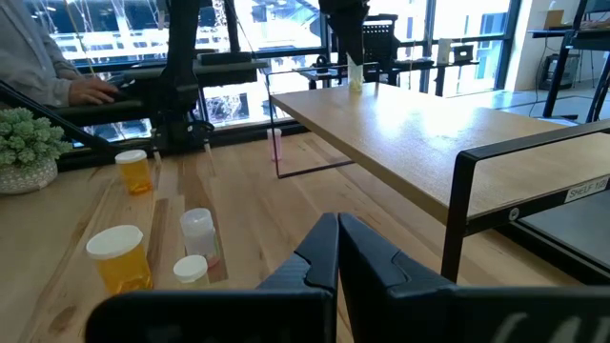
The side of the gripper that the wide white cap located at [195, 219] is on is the left.
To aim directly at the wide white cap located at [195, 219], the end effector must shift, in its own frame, down.
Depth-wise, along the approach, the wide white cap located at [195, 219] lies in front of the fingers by 19.0 centimeters.
